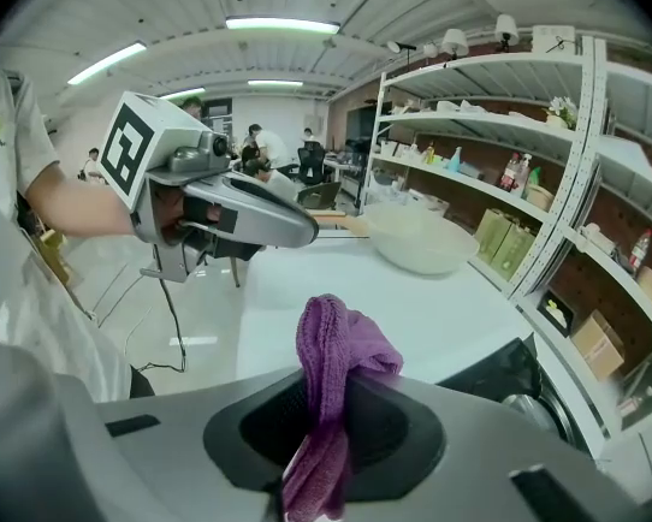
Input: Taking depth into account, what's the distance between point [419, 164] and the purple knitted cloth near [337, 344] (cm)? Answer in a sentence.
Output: distance from point [419, 164] to the purple knitted cloth near [337, 344] is roughly 170.2cm
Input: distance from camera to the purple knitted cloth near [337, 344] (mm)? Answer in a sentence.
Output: Along the camera's viewing axis, the purple knitted cloth near [337, 344] is 88mm out.
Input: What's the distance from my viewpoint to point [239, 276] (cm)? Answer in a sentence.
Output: The estimated depth of point [239, 276] from the camera is 159.8cm.
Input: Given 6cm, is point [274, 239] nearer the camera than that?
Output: no
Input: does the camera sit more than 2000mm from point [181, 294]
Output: no
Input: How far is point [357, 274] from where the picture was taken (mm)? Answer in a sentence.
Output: Relative to the camera, point [357, 274] sits at a depth of 384mm.
